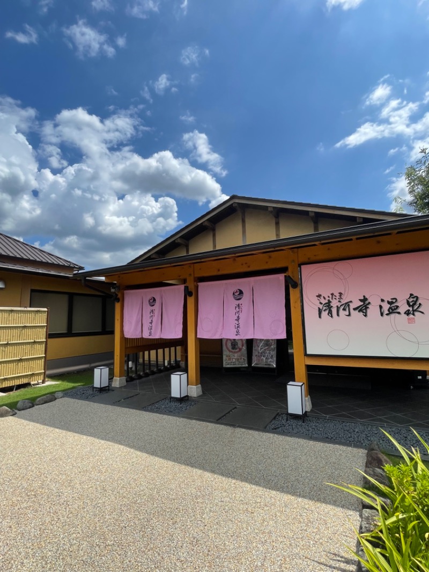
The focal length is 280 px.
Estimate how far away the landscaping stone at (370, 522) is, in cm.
240.8
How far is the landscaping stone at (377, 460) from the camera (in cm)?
363.3
